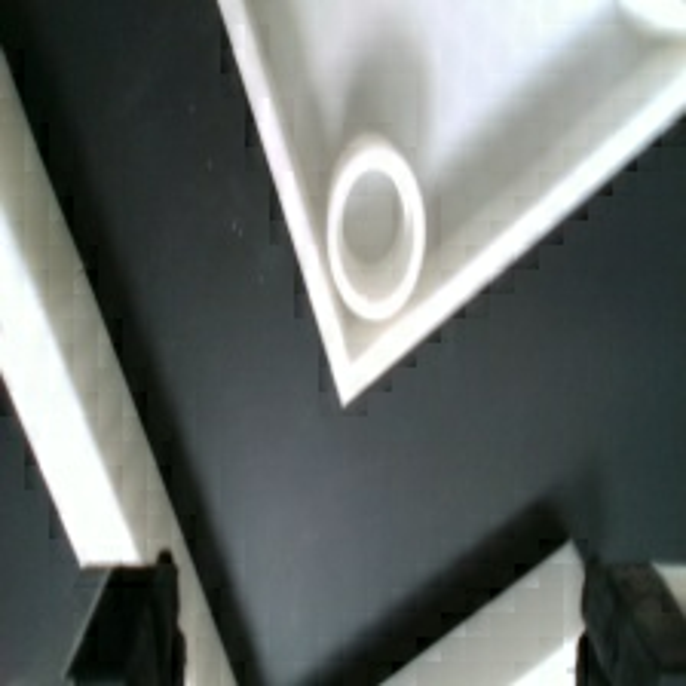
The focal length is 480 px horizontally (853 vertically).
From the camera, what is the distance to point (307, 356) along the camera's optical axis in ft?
0.63

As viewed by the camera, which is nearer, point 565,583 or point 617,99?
point 617,99

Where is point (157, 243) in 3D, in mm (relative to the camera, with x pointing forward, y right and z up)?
(181, -71, 20)

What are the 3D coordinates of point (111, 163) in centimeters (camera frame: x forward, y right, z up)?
(17.5, -8.5, 3.5)

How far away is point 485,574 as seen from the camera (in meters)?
0.21

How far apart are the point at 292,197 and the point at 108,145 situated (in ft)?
0.24

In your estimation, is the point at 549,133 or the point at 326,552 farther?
the point at 326,552

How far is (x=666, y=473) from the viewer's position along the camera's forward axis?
0.21 meters

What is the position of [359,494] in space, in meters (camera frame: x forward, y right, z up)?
(0.203, 0.005, -0.037)

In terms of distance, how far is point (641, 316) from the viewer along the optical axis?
196mm

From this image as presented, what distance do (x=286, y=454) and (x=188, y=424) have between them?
0.129 feet

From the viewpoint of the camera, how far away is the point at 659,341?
0.20 m

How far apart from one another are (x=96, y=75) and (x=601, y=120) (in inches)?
6.91

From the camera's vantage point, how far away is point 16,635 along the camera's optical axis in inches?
8.21

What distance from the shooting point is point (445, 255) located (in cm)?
17.4

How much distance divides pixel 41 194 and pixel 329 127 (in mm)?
101

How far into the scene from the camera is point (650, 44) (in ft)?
0.56

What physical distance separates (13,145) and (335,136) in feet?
0.36

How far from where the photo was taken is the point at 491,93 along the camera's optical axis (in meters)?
0.17

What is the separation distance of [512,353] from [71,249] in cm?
16.9
